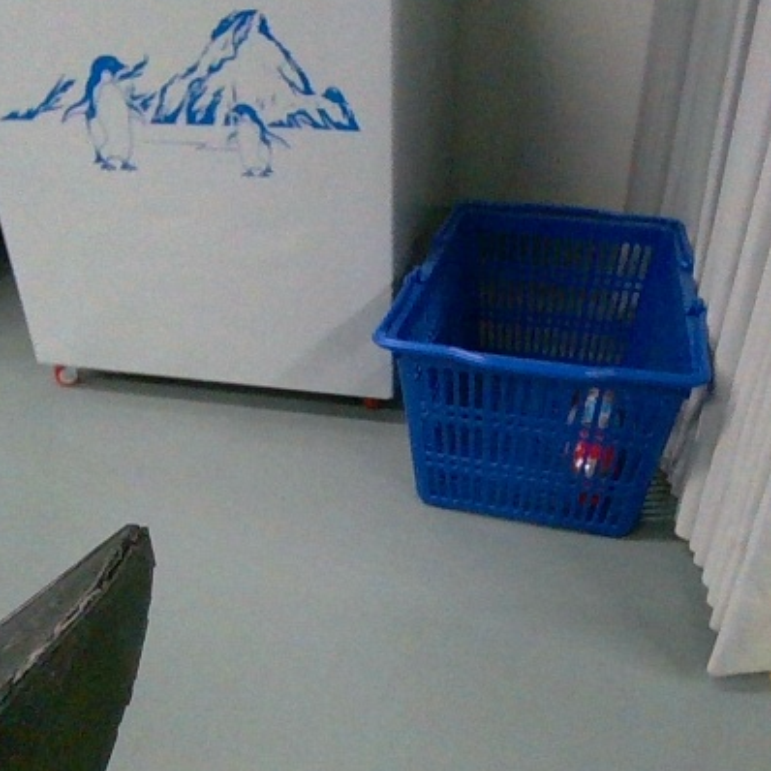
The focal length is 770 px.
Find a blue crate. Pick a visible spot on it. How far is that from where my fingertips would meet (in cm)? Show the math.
Where the fingertips would meet: pixel (458, 556), depth ≈ 10.0 cm
Blue crate: pixel (527, 413), depth ≈ 80.7 cm
Ahead = object depth - fingertip depth = 80.7 - 10.0 = 70.7 cm
Right of the fingertips ≈ 12.7 cm
Down from the fingertips ≈ 0.9 cm
Straight-line distance = √(ahead² + right² + down²) = √(70.7² + 12.7² + 0.9²) = 71.8 cm
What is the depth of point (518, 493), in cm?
86.4
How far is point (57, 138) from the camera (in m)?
0.869
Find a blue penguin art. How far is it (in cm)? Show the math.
Pixel: (107, 107)
Opposite edges: (95, 164), (111, 57)
Size in pixels = √((111 - 95)² + (164 - 57)²) = 108 px
Physical size ≈ 12.0 cm
Depth = focal length × physical size / size in pixels = 770 × 12.0 / 108 = 85.6 cm
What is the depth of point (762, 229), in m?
0.658
